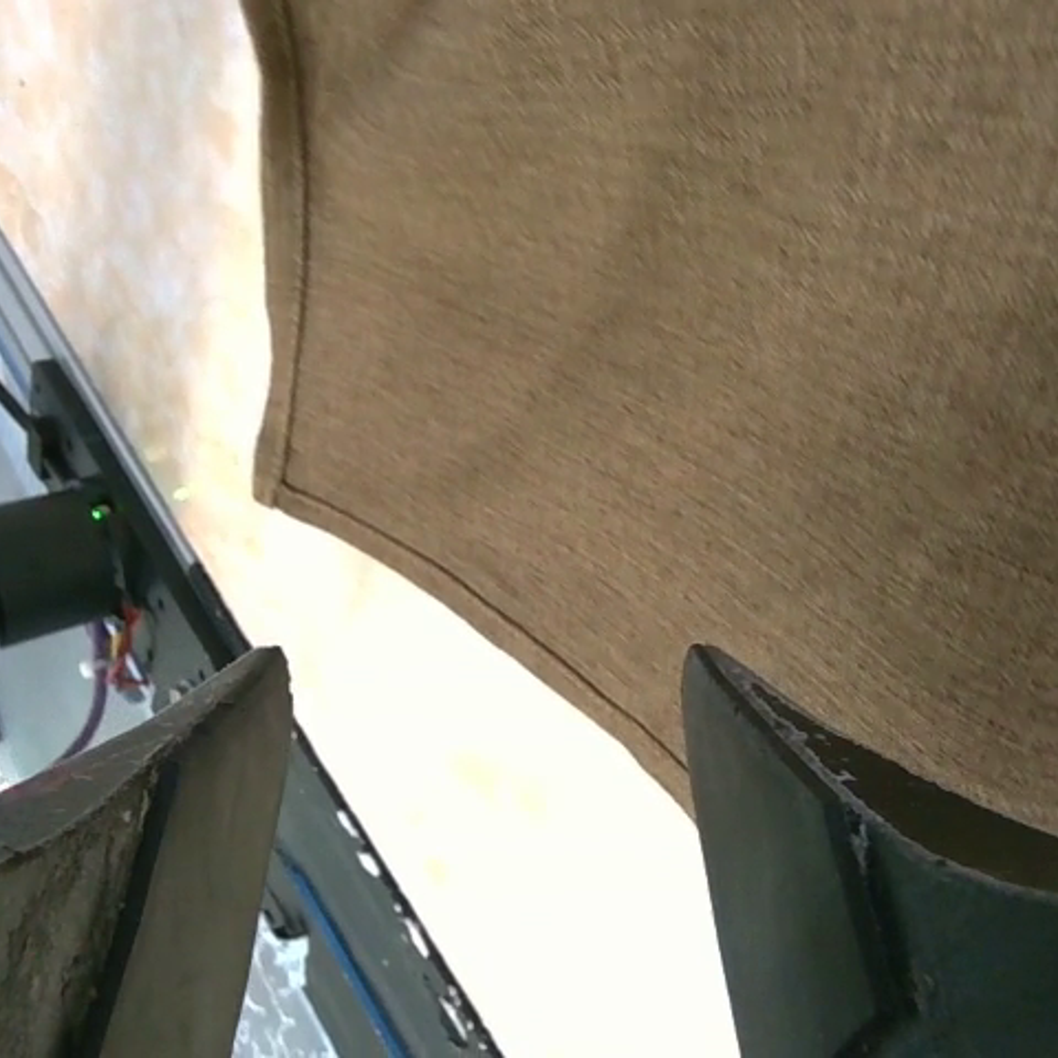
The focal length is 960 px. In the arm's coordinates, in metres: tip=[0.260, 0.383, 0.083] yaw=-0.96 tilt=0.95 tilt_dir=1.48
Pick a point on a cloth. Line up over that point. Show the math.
Cloth: at (812, 307)
Where the gripper would land: (734, 567)
Gap right in the picture ≈ 0.013 m
Gap up in the picture ≈ 0.053 m
Picture right, in the arm's axes = (cos(yaw), sin(yaw)) = (cos(-0.96), sin(-0.96)) = (0.574, -0.819)
Picture up, in the arm's axes = (-sin(yaw), cos(yaw)) = (0.819, 0.574)
Move = gap right × picture right + gap up × picture up = 0.013 × (0.574, -0.819) + 0.053 × (0.819, 0.574) = (0.051, 0.020) m
Target = tip + move = (0.260, 0.383) + (0.051, 0.020) = (0.311, 0.403) m
Length of the move = √(0.051² + 0.020²) = 0.055 m
Already lined up (within 0.02 m)? 0.055 ≥ 0.02, so no
